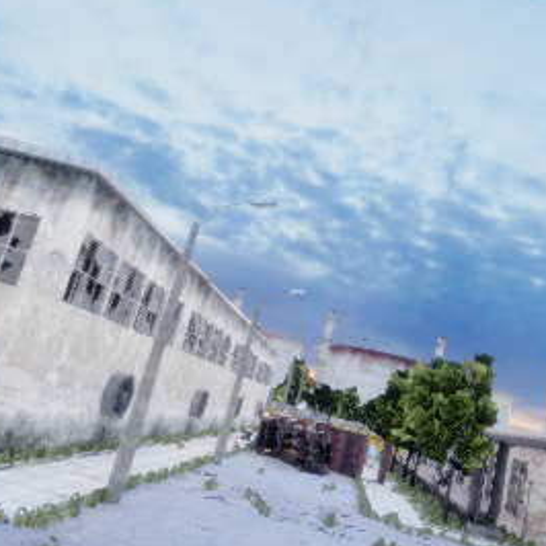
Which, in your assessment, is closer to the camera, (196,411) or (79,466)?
(79,466)

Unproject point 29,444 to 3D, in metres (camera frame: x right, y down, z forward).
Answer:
(-8.44, 5.80, 24.06)

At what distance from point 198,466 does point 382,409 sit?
3619cm

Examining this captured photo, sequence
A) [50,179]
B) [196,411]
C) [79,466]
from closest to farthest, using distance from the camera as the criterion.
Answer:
[50,179] → [79,466] → [196,411]

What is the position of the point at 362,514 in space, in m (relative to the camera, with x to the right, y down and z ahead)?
(4.22, 11.01, 31.82)

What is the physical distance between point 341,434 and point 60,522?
37622 millimetres

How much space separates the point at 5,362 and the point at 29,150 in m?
7.27

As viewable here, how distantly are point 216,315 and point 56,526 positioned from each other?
32.5m

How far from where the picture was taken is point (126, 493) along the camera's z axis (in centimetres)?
2253

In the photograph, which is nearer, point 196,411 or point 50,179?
point 50,179

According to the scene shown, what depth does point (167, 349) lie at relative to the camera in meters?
38.3

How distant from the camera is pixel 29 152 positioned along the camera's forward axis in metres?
23.2

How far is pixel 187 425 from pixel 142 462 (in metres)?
18.0

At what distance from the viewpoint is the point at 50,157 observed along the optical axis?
910 inches

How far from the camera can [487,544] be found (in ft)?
108

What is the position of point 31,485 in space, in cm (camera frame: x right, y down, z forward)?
(-695, 600, 2012)

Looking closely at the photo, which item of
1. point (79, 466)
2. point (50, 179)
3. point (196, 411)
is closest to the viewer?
point (50, 179)

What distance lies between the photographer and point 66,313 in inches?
958

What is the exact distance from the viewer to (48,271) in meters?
22.9

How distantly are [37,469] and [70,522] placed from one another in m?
6.33

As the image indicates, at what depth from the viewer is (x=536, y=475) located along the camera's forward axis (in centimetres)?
3710

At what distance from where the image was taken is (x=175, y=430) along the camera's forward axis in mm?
44995
